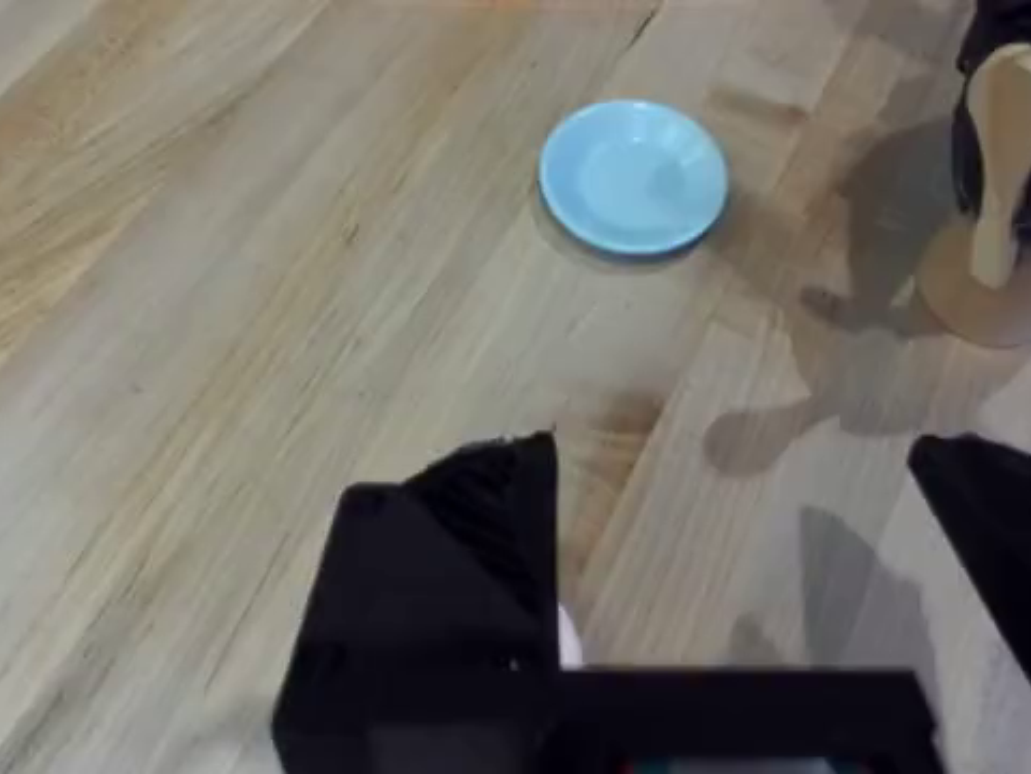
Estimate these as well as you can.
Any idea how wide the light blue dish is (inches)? Measured across, the light blue dish comes to 3 inches.
